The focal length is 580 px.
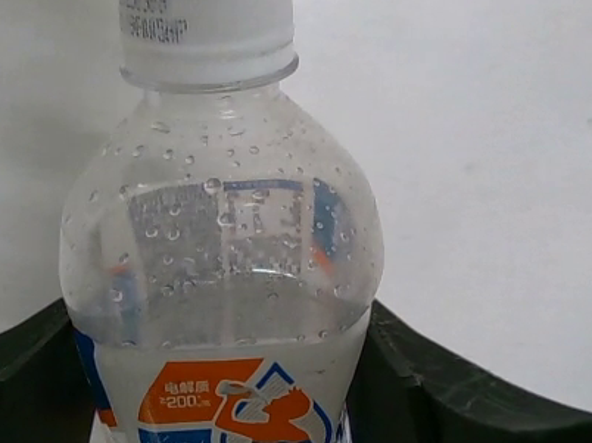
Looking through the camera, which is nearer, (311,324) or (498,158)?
(311,324)

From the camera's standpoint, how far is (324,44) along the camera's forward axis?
0.767 feet

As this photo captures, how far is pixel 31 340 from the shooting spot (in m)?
0.099

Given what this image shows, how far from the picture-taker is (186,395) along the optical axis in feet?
0.334

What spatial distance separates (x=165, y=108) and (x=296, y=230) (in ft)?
0.109

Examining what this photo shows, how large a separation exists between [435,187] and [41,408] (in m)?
0.209

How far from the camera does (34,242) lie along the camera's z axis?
21.9cm

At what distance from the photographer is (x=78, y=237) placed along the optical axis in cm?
10.7

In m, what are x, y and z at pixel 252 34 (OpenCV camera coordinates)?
(-0.007, -0.031, 0.098)

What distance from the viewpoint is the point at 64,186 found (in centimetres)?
21.7

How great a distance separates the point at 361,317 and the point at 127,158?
0.180 ft

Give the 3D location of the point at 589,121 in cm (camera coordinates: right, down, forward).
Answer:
(13.8, -4.7, 28.5)

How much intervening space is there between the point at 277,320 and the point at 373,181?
165 mm

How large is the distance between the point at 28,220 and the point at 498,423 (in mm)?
199

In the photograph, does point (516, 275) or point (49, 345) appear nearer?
point (49, 345)

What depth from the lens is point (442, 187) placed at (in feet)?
0.887

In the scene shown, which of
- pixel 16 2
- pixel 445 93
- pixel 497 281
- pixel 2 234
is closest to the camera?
pixel 16 2

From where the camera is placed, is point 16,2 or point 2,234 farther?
point 2,234

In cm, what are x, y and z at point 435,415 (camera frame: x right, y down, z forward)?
(1.7, 2.5, 7.4)

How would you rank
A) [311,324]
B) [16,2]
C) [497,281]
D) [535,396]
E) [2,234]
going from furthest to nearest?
[497,281]
[2,234]
[16,2]
[311,324]
[535,396]

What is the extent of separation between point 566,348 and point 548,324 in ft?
0.071

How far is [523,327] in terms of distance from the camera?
12.24 inches

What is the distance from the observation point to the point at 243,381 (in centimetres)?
10.3
